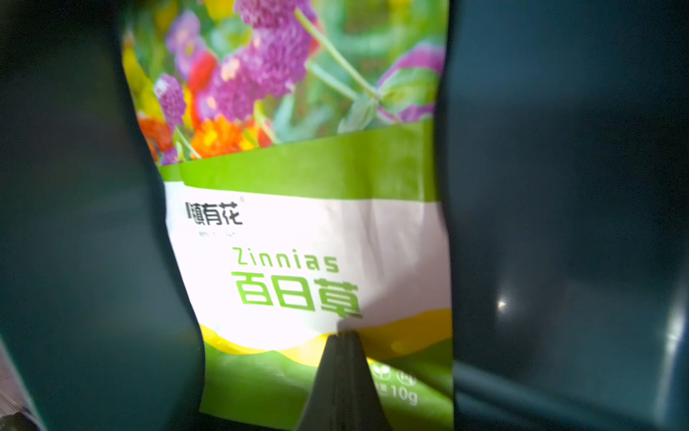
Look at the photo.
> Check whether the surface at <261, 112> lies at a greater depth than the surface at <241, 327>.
No
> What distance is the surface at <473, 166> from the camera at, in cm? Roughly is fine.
7 centimetres
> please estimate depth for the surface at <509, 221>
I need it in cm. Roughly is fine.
7 centimetres
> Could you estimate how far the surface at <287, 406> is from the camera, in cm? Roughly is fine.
11 centimetres
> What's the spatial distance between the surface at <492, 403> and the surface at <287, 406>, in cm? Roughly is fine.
8 centimetres
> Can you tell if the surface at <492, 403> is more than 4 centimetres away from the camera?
Yes
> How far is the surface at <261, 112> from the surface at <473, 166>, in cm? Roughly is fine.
7 centimetres
